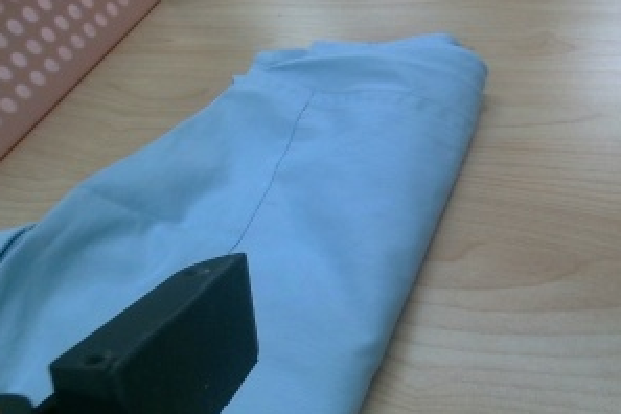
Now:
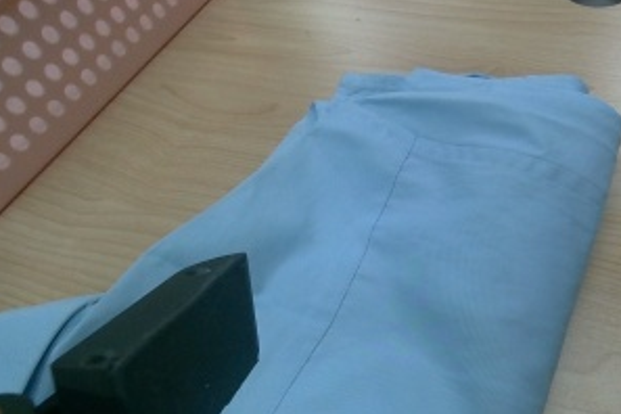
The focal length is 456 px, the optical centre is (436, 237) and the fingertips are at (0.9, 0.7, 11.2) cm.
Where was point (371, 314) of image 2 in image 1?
[274, 229]
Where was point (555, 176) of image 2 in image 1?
[420, 107]
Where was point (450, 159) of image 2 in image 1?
[339, 105]
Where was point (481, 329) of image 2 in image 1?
[366, 232]
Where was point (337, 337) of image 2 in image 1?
[246, 248]
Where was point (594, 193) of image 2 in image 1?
[459, 120]
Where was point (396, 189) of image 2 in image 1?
[296, 133]
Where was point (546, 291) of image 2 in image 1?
[411, 194]
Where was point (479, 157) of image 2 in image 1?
[360, 99]
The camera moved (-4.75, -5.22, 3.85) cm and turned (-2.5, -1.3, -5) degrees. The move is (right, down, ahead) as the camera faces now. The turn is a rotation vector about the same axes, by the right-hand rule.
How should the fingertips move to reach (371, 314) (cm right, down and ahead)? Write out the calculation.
Match in image 1: (274, 229)
Lens distortion: small
Corrected for the turn = (274, 229) rotated by (2.5, 1.3, 5) degrees = (287, 196)
Shift in y = 196 - 314 = -118 px
Pixels from centre = 196 - 237 = -41 px
Depth = (focal length * move down - pixels from centre * move ahead) / shift = (456 * (-5.22) - (-41) * 3.85) / (-118) = (-2380.32 - (-157.85)) / (-118) = -2222.47 / (-118) = 18.8 cm
Right of the camera = (x - centre x) * depth / focal length = (371 - 436) * 18.8 / 456 = -2.7 cm
Down from the camera = (y - centre y) * depth / focal length = (314 - 237) * 18.8 / 456 = 3.2 cm
Offset = (right, down, depth) - fingertips = (-2.7, 3.2, 18.8) - (0.9, 0.7, 11.2) = (-3.6, 2.5, 7.6) cm
Would the fingertips close on that exact spot? no
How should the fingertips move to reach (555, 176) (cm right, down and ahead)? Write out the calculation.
Match in image 1: (420, 107)
Lens distortion: small
Corrected for the turn = (420, 107) rotated by (2.5, 1.3, 5) degrees = (443, 85)
Shift in x = 443 - 555 = -112 px
Pixels from centre = 443 - 436 = 7 px
Depth = (focal length * move right - pixels from centre * move ahead) / shift = (456 * (-4.75) - 7 * 3.85) / (-112) = (-2166 - 26.95) / (-112) = -2192.95 / (-112) = 19.6 cm
Right of the camera = (x - centre x) * depth / focal length = (555 - 436) * 19.6 / 456 = 5.1 cm
Down from the camera = (y - centre y) * depth / focal length = (176 - 237) * 19.6 / 456 = -2.6 cm
Offset = (right, down, depth) - fingertips = (5.1, -2.6, 19.6) - (0.9, 0.7, 11.2) = (4.2, -3.3, 8.4) cm
Would the fingertips close on that exact spot? no
